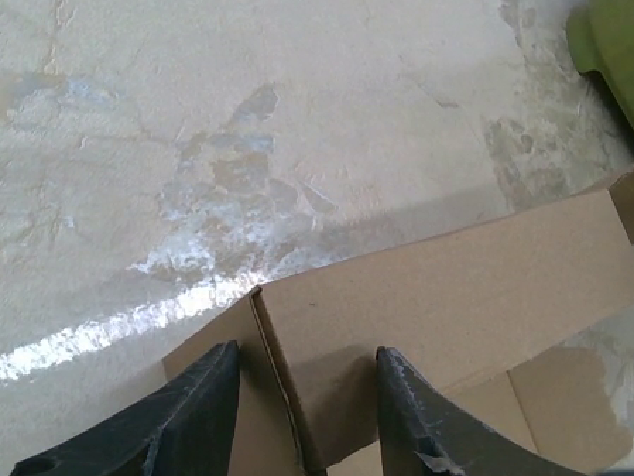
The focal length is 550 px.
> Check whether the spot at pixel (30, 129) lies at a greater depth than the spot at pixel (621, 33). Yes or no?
no
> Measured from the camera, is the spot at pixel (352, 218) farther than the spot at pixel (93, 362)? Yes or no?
yes
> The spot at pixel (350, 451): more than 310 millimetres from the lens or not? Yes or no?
no
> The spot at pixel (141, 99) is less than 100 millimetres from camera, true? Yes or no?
no
